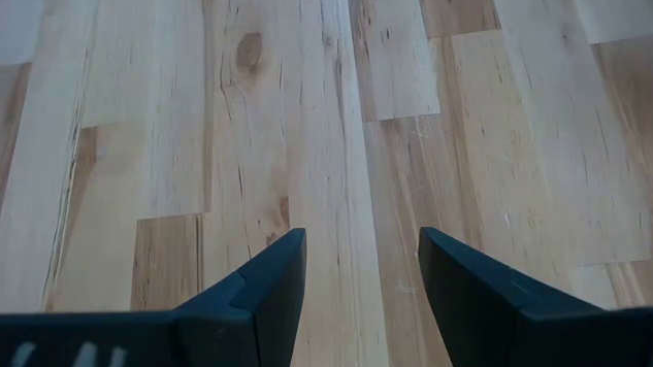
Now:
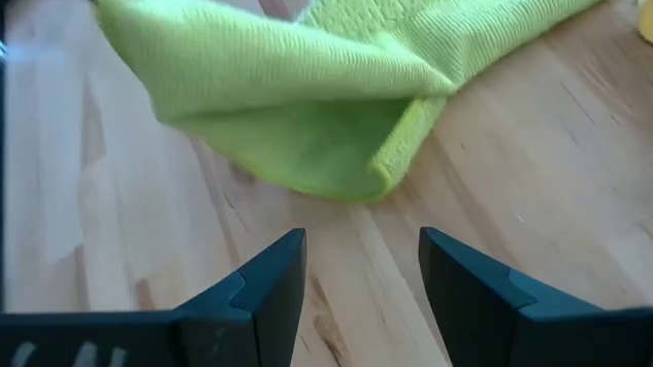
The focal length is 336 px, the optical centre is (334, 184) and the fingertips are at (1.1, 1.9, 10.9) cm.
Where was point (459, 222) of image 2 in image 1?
[450, 209]
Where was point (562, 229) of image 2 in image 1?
[539, 242]
